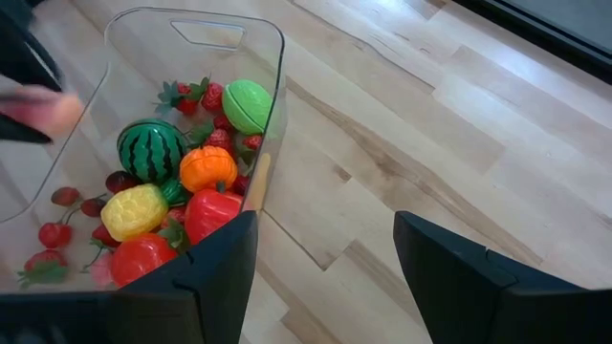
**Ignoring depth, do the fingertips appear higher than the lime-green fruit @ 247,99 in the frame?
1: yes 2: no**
2: no

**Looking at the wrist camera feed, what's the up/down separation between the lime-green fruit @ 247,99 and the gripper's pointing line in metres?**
0.012 m up

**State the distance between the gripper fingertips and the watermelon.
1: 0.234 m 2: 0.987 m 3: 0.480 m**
1: 0.234 m

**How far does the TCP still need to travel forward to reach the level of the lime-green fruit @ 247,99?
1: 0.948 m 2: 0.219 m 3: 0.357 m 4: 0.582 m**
2: 0.219 m

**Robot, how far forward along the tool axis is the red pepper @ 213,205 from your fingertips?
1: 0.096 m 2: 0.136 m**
2: 0.136 m

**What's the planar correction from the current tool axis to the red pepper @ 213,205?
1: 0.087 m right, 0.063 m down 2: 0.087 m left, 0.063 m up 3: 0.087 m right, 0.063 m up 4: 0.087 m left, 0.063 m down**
4: 0.087 m left, 0.063 m down

